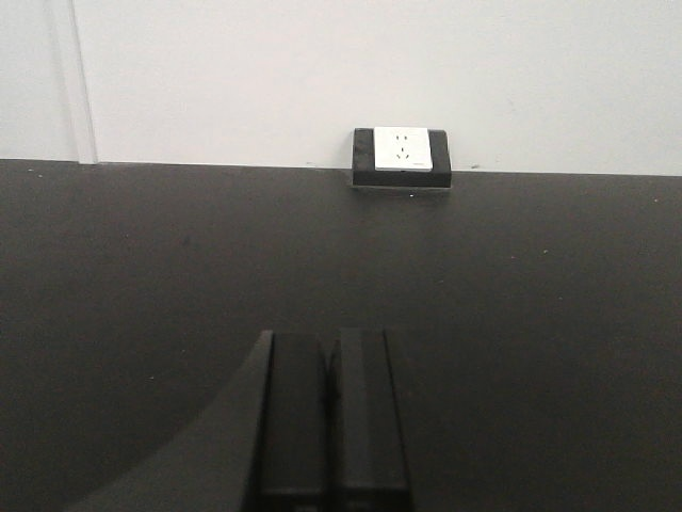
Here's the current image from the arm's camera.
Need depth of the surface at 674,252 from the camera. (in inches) 23 in
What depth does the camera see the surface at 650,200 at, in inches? 29 in
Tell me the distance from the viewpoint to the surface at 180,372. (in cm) 38 cm
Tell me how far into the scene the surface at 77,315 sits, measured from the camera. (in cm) 45 cm
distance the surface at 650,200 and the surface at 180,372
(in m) 0.69 m
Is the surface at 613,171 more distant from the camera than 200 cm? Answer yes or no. no
